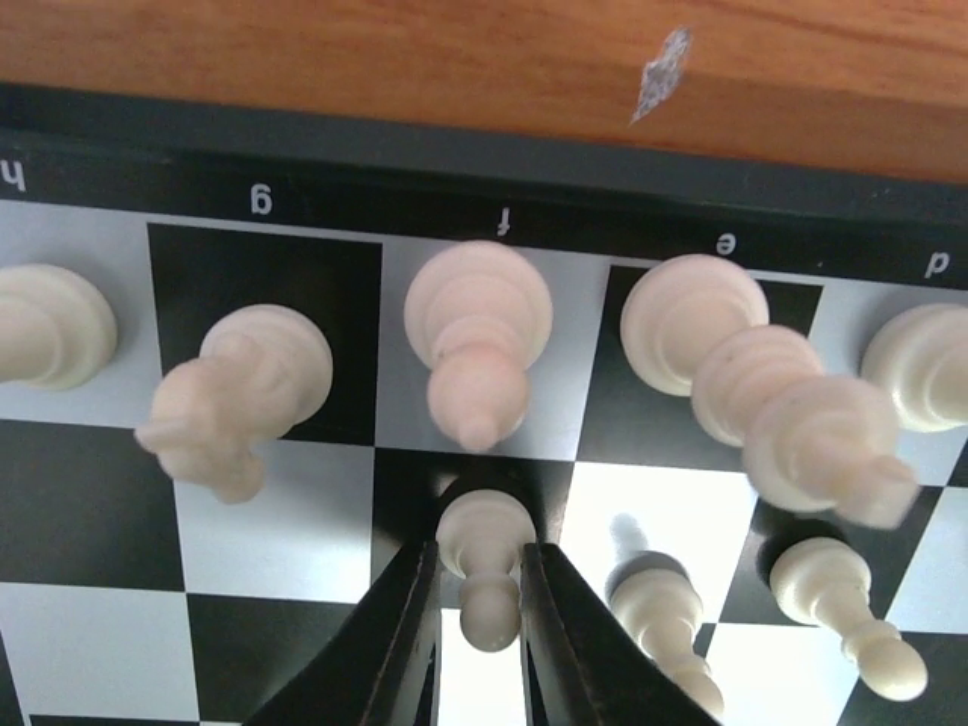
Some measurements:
### Across and up/down, how far is the board near [159, 604] from where the TCP is pointing?
A. 5.6 cm left, 0.9 cm down B. 5.6 cm right, 0.9 cm down
A. 5.6 cm left, 0.9 cm down

### Specify the displacement of the fingertips to the white pawn near [819, 578], resolved along the gripper's left-right, up-down and forward-back axes.
A. 5.5 cm right, 0.0 cm down, 0.1 cm forward B. 5.5 cm left, 0.0 cm down, 0.1 cm forward
A. 5.5 cm right, 0.0 cm down, 0.1 cm forward

